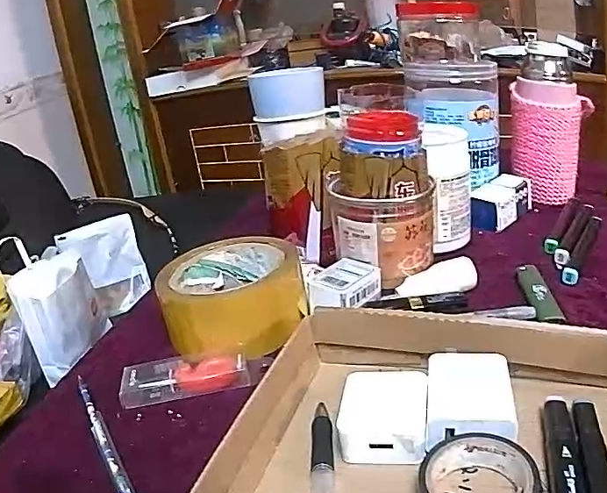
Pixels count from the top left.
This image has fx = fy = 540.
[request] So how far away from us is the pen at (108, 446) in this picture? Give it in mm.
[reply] 290 millimeters
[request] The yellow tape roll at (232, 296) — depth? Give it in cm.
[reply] 35.7 centimeters
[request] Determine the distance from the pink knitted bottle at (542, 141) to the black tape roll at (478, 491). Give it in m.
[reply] 0.434 meters
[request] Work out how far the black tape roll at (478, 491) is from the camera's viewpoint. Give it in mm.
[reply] 232 millimeters
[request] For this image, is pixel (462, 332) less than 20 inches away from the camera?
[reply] yes
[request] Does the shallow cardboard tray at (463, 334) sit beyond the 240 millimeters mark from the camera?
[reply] yes
